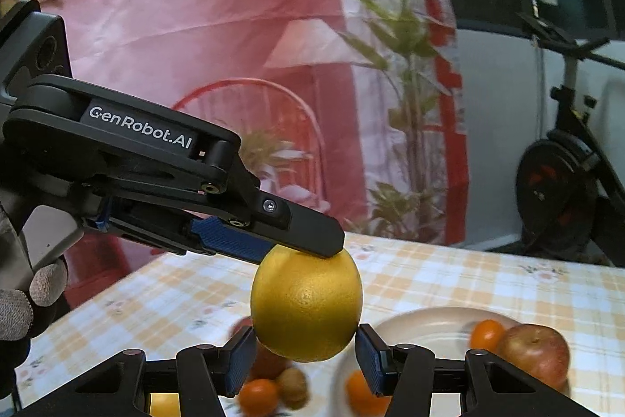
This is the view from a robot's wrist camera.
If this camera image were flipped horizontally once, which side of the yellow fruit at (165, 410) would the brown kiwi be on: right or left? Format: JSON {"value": "left"}
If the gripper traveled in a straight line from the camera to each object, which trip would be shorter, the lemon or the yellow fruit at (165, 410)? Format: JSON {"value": "the lemon"}
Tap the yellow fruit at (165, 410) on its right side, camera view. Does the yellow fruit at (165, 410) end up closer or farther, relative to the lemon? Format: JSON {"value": "farther"}
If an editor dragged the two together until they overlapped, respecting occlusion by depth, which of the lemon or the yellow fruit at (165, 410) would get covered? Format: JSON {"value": "the yellow fruit"}
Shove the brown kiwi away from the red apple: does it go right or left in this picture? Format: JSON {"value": "left"}
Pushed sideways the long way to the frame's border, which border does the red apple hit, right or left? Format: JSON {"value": "left"}
